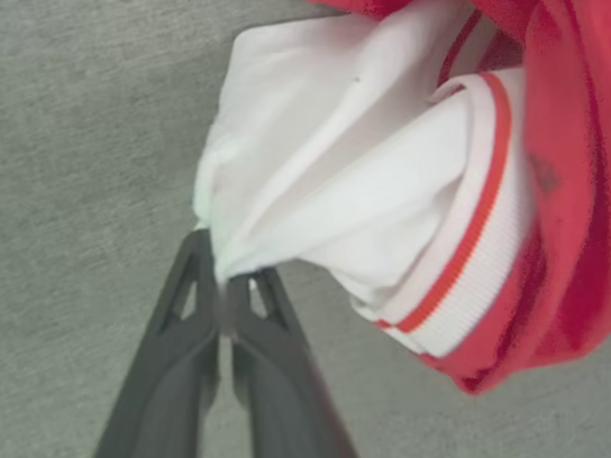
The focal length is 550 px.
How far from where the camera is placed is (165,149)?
0.160 m

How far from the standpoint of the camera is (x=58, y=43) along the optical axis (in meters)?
0.148

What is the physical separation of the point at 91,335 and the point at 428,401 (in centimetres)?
11.2

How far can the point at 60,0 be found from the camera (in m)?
0.147

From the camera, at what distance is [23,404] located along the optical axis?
160mm

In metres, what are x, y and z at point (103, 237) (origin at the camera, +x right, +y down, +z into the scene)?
(-0.060, 0.003, 0.159)

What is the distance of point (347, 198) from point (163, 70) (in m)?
0.088

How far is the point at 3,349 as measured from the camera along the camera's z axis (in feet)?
0.512

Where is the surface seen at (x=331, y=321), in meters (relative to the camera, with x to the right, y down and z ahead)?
(0.008, 0.029, 0.181)

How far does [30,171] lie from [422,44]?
0.113 m

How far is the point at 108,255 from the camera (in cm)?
16.0

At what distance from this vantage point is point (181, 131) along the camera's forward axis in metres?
0.160

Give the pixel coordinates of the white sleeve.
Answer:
(347, 146)

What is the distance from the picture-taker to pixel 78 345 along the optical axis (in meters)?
0.162

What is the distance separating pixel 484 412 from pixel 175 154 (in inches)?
5.40
